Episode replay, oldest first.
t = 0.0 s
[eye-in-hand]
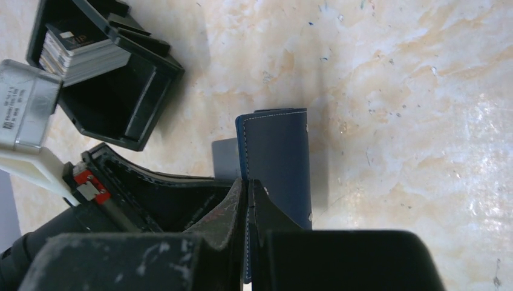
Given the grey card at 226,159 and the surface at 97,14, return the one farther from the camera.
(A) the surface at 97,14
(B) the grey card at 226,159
A
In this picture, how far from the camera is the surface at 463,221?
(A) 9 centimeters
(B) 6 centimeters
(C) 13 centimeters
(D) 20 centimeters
D
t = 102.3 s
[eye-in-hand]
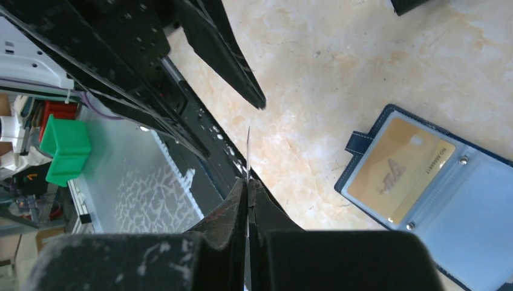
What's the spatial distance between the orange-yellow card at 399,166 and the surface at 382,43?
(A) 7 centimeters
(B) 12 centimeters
B
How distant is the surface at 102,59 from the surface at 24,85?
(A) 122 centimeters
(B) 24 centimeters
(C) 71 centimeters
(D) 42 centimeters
C
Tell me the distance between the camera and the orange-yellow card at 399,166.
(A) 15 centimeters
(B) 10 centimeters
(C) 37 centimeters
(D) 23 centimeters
D
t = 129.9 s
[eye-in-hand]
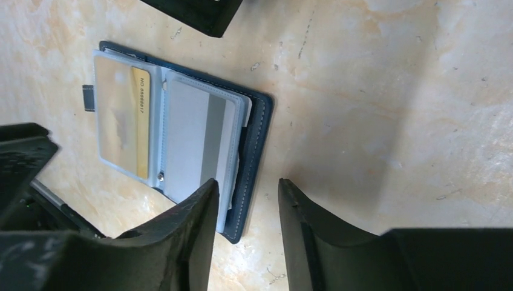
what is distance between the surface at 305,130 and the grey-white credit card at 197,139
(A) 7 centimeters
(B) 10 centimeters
A
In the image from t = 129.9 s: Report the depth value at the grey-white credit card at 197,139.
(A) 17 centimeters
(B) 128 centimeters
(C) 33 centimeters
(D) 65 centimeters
A
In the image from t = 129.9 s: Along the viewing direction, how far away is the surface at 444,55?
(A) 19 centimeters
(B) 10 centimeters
B
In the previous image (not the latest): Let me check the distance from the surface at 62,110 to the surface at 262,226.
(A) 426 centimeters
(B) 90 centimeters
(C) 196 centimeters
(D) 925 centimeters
B
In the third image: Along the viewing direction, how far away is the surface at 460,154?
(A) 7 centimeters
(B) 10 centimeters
B
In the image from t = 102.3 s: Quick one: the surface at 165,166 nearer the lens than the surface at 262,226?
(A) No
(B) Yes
A
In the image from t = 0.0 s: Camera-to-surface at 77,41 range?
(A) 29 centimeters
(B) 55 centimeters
A
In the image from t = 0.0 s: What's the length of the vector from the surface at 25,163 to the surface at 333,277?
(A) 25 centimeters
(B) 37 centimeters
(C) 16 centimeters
C
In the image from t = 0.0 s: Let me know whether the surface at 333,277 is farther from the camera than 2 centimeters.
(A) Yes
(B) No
A
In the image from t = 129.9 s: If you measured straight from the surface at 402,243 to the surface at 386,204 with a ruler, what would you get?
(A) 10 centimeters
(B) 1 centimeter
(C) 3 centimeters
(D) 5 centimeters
A
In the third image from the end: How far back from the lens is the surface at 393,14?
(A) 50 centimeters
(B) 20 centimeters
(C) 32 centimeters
B
